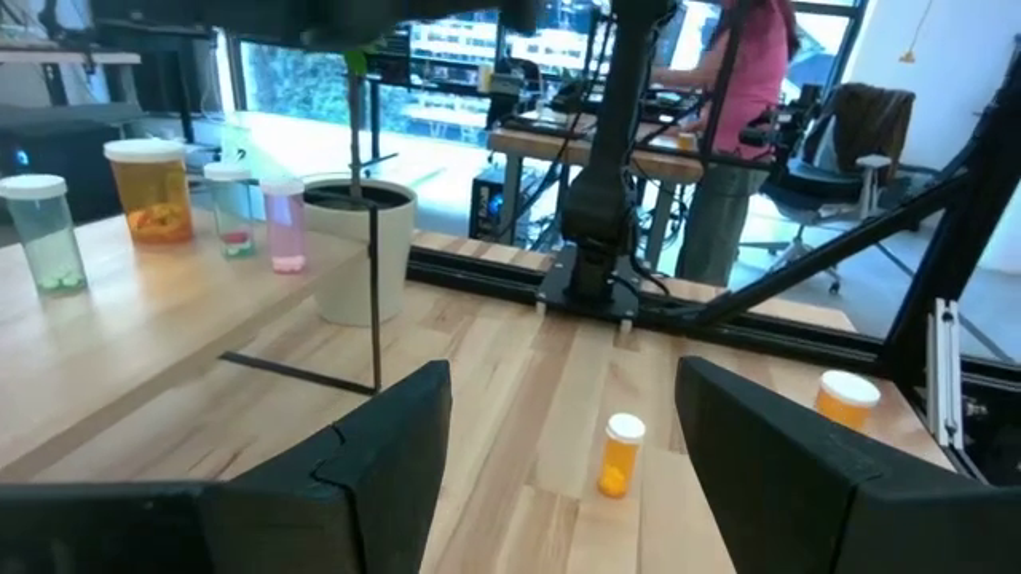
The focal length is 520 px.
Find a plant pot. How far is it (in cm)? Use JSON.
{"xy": [335, 216], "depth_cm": 49.8}
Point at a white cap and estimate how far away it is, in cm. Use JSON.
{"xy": [125, 150], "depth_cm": 33.9}
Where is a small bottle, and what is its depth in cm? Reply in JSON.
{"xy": [34, 193], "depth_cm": 27.2}
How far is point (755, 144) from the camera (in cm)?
168.9
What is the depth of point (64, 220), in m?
0.285
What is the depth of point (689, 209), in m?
2.233
